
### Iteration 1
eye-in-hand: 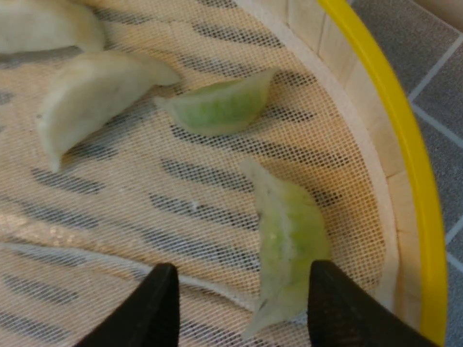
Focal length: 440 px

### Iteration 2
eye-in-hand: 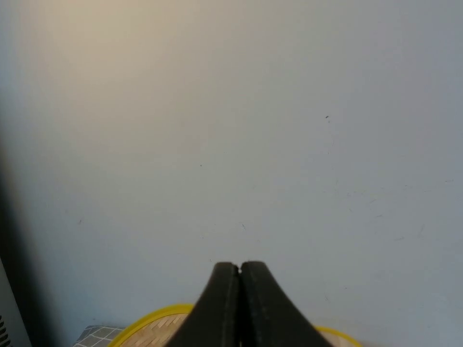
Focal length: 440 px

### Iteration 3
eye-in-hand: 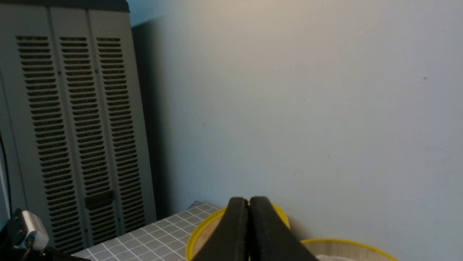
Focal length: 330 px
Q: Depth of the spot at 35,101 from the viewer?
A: 29.1 inches.
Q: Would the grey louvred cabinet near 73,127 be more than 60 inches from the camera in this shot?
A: Nope.
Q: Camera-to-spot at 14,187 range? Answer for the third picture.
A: 28.4 inches.
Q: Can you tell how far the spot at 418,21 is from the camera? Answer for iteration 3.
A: 19.1 inches.
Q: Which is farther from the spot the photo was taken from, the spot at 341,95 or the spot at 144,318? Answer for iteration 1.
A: The spot at 341,95.
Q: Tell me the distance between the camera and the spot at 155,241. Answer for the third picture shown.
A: 28.8 inches.
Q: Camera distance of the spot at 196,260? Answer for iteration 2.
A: 28.5 inches.
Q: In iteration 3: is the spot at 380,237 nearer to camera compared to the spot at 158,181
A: Yep.
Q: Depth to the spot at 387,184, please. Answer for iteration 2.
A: 22.4 inches.
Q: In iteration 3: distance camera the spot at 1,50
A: 27.2 inches.
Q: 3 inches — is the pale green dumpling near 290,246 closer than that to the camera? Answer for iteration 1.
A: Nope.
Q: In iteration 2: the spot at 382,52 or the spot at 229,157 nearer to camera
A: The spot at 382,52.
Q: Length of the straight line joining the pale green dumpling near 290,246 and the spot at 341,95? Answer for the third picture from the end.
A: 2.3 inches.
